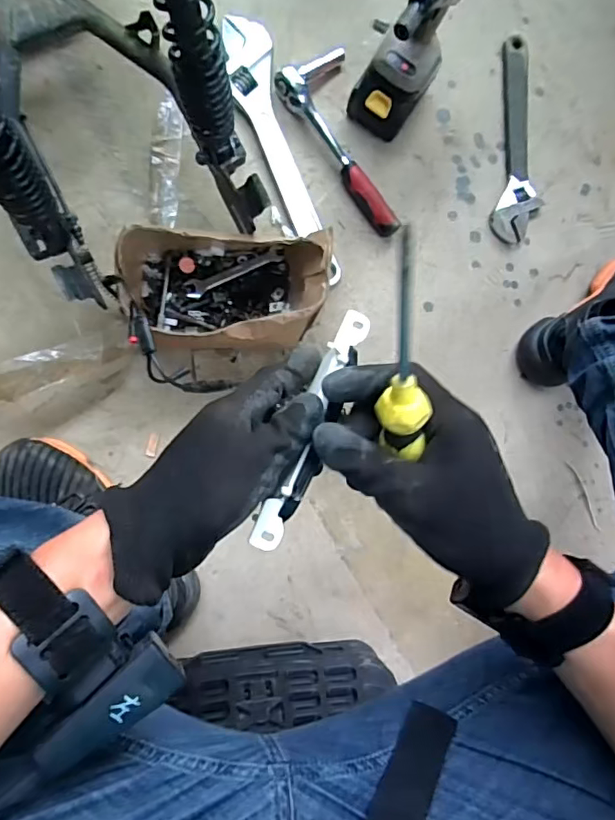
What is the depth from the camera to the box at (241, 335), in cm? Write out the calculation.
Opposite edges: (115, 273), (329, 278)
Actual size across the line of sight: about 25.0 cm
Size in pixels = sqrt((329 - 115)^2 + (278 - 273)^2) = 214 px
Focal length: about 530 px
Distance = focal length * actual size / size in pixels = 530 * 25.0 / 214 = 61.9 cm
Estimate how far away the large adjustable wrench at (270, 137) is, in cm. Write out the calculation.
Opposite edges: (237, 16), (299, 237)
Actual size across the line of sight: about 29.1 cm
Size in pixels = sqrt((299 - 237)^2 + (237 - 16)^2) = 230 px
Distance = focal length * actual size / size in pixels = 530 * 29.1 / 230 = 67.1 cm
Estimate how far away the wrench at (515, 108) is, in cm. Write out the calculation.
Opposite edges: (524, 39), (509, 245)
Actual size across the line of sight: about 28.5 cm
Size in pixels = sqrt((524 - 509)^2 + (245 - 39)^2) = 207 px
Distance = focal length * actual size / size in pixels = 530 * 28.5 / 207 = 73.0 cm
